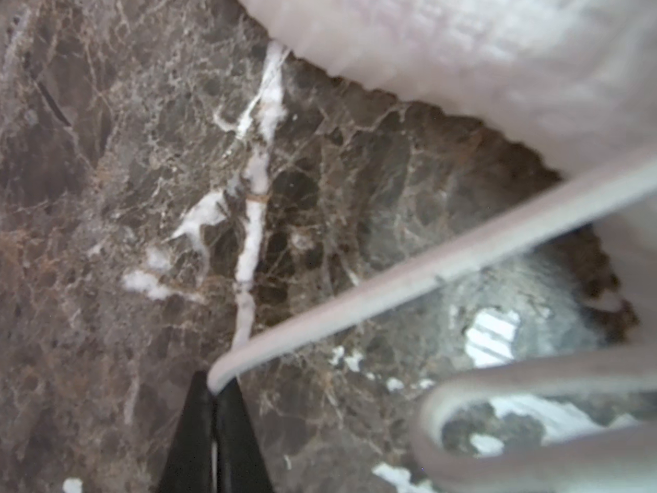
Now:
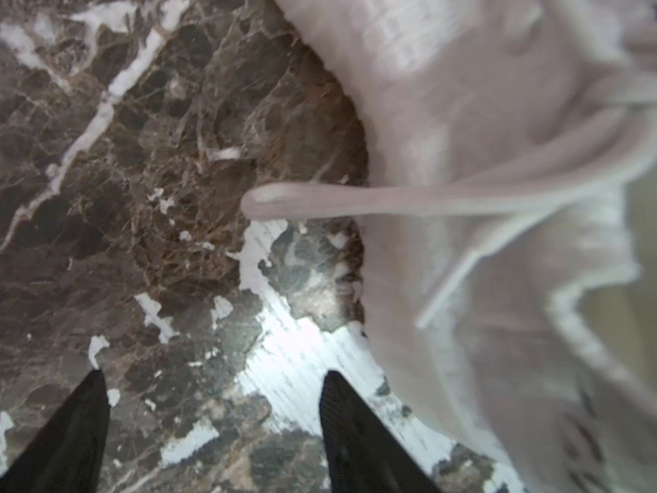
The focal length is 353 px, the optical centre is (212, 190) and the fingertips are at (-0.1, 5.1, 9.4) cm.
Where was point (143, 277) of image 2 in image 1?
[371, 447]
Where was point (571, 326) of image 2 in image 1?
out of view
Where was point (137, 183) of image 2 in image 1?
[312, 353]
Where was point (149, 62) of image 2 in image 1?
[261, 232]
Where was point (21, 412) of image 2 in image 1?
out of view
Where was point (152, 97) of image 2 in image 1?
[281, 263]
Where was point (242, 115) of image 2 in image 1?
[386, 226]
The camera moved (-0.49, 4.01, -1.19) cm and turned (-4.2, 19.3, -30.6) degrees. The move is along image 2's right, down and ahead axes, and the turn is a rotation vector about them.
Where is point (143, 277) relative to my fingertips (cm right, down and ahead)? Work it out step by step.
Same point in image 1: (371, 447)
Lens distortion: small
With the camera's turn undone = (371, 447) rotated by (4.2, -19.3, 30.6) degrees = (113, 416)
Parallax in y = 416 - 277 = 139 px
Pixels from centre = 416 - 190 = 226 px
Depth = (focal length × move down - pixels from centre × move ahead) / parallax = (353 × 4.01 - 226 × (-1.19)) / 139 = (1415.53 - (-268.94)) / 139 = 1684.47 / 139 = 12.1 cm
Right of the camera ≈ -2.4 cm
Down from the camera ≈ 2.8 cm
From the fingertips = (right, down, depth) - fingertips = (-2.4, 2.8, 12.1) - (-0.1, 5.1, 9.4) = (-2.3, -2.3, 2.7) cm
Between the fingers? no
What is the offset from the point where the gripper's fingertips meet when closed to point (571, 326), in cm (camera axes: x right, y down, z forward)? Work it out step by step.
Same point in image 1: out of view, so can't triangulate
Estimated depth ≈ 6.2 cm
Right of the camera ≈ 6.4 cm
Down from the camera ≈ 2.2 cm
From the fingertips = (right, down, depth) - fingertips = (6.4, 2.2, 6.2) - (-0.1, 5.1, 9.4) = (6.5, -2.9, -3.2) cm
Between the fingers? no
